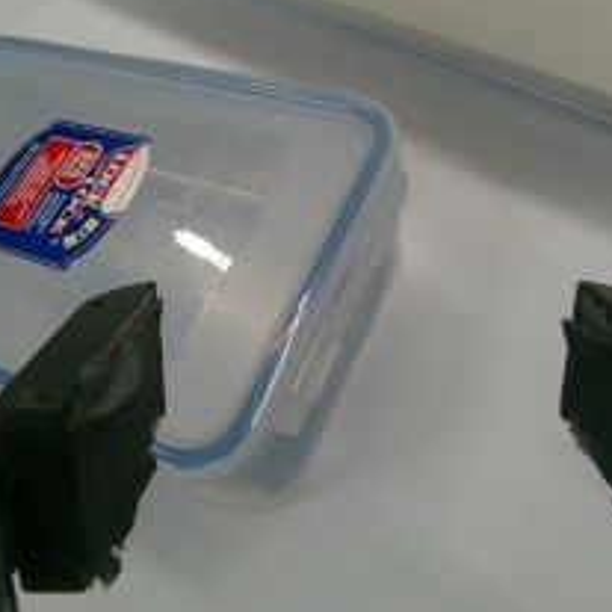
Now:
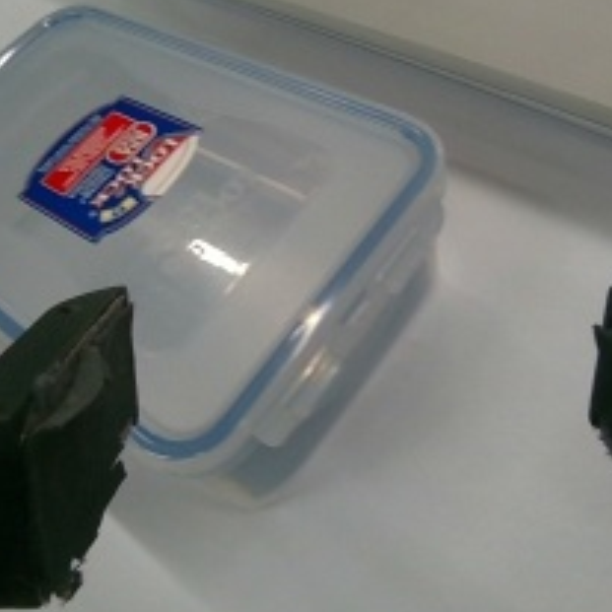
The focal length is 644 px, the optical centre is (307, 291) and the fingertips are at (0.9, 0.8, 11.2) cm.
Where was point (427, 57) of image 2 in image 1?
[392, 34]
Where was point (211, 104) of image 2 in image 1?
[154, 114]
